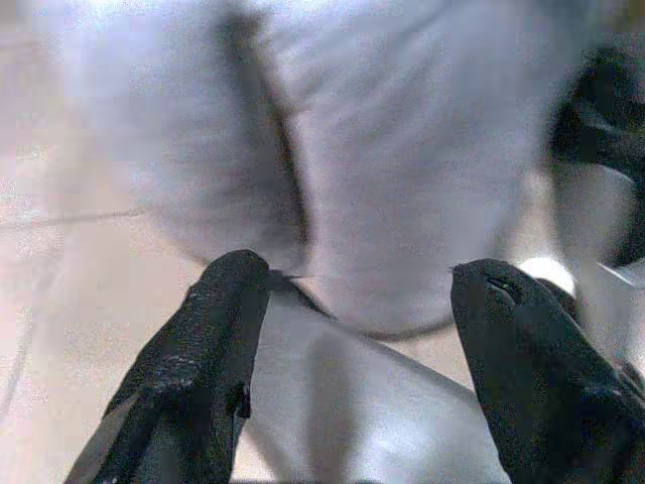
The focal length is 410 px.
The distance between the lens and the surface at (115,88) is 35.0 cm.
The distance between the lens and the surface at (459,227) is 36.5 cm.
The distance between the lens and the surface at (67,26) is 32.9 cm.
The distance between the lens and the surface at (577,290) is 42.8 cm.
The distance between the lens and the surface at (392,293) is 45.1 cm.
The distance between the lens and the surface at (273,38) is 27.1 cm.
